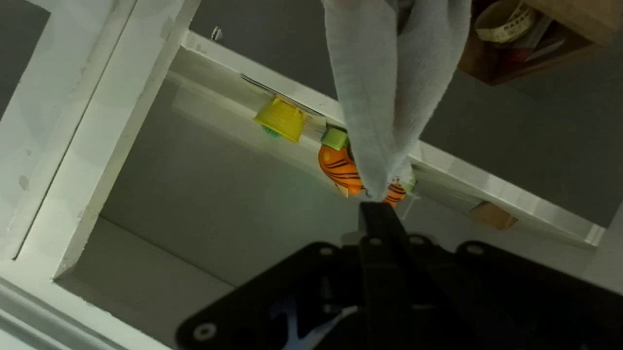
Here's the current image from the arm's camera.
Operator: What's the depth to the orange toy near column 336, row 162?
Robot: About 391 millimetres
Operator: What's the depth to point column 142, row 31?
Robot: About 355 millimetres
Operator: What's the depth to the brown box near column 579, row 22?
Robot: About 328 millimetres
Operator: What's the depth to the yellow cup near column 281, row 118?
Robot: About 390 millimetres
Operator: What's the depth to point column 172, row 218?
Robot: About 765 millimetres
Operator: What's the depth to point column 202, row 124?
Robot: About 765 millimetres
